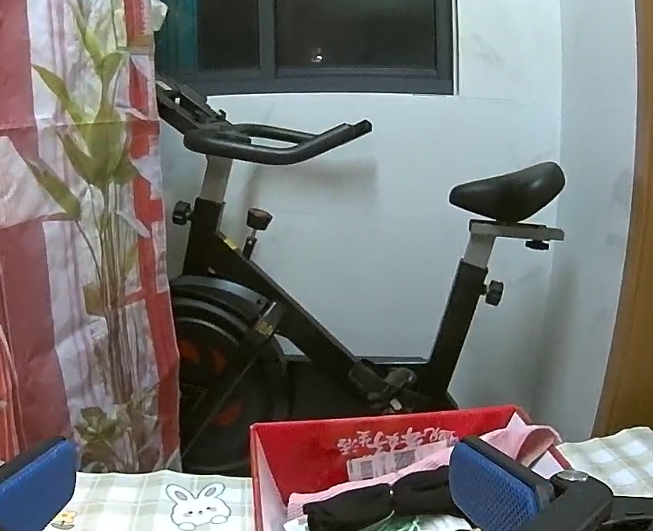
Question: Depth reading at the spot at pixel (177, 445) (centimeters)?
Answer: Roughly 126cm from the viewpoint.

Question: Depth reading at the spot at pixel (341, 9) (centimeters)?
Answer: Roughly 151cm from the viewpoint.

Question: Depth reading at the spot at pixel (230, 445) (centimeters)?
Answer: Roughly 138cm from the viewpoint.

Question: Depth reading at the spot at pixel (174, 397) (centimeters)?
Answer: Roughly 123cm from the viewpoint.

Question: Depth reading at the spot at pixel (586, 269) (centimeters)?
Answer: Roughly 121cm from the viewpoint.

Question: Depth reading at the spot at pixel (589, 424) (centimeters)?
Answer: Roughly 109cm from the viewpoint.

